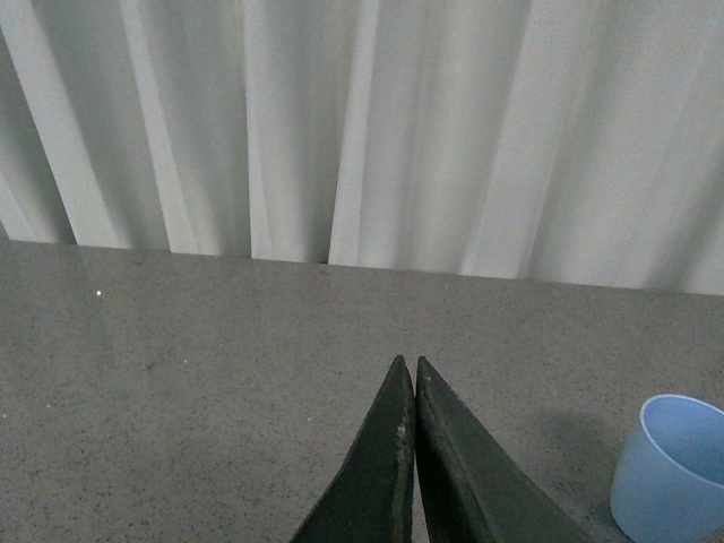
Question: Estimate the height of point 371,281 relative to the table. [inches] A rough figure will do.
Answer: 0 in

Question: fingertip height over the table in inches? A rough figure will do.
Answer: 11 in

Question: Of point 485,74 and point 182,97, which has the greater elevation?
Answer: point 485,74

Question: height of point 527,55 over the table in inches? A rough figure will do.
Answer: 12 in

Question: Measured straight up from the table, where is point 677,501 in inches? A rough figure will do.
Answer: 3 in

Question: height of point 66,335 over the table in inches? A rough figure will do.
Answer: 0 in

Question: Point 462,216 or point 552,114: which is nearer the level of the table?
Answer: point 462,216

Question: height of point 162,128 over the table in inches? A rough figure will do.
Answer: 8 in

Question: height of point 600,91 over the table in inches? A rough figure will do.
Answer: 11 in

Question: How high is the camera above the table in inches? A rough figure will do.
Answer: 13 in

